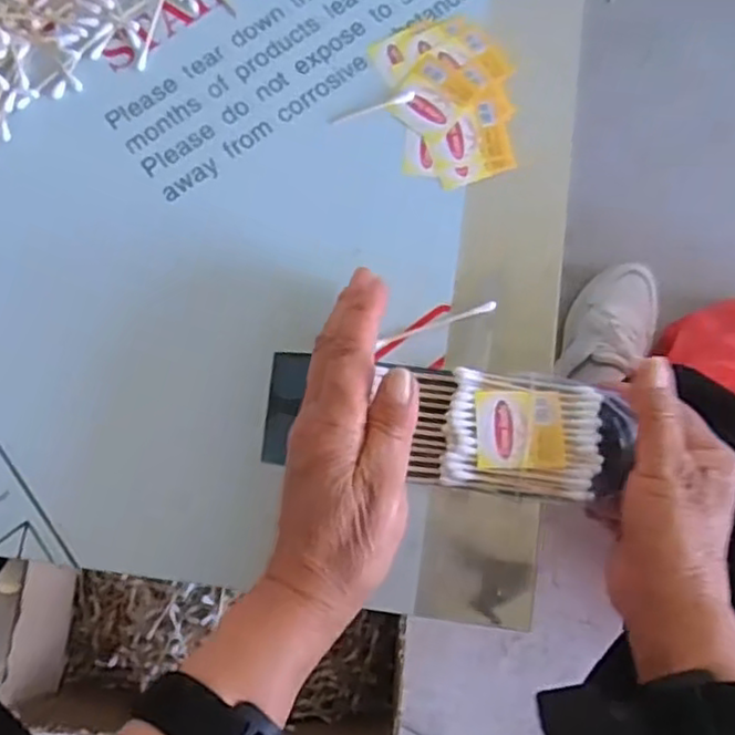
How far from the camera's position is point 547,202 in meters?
0.417

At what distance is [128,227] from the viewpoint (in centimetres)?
41.3

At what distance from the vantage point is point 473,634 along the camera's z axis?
0.818 meters

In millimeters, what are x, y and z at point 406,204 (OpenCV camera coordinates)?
(22, -91, 422)

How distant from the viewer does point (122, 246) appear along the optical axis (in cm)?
41.1

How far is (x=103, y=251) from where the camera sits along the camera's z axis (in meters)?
0.411

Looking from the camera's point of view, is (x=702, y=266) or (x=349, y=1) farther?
(x=702, y=266)

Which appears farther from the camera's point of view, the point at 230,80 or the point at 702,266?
the point at 702,266

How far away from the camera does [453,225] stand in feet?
1.371

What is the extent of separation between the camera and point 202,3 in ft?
1.449

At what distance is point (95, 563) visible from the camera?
14.90 inches

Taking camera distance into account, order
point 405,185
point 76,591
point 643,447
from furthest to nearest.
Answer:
point 76,591
point 405,185
point 643,447

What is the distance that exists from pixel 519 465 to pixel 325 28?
276 millimetres

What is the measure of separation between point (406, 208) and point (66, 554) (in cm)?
25.6

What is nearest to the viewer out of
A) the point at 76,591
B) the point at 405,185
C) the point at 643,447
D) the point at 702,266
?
the point at 643,447

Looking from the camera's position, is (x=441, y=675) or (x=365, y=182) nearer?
(x=365, y=182)

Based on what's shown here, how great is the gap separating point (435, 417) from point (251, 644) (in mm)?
143

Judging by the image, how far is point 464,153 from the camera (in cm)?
42.2

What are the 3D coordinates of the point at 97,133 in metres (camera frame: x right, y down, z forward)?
(-0.153, -0.132, 0.424)

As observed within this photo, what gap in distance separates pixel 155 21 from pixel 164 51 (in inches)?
0.74

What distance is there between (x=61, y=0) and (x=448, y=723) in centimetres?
73.9

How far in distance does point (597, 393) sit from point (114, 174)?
28.9 cm

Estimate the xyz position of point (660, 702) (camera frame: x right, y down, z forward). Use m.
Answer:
(0.120, 0.137, 0.308)
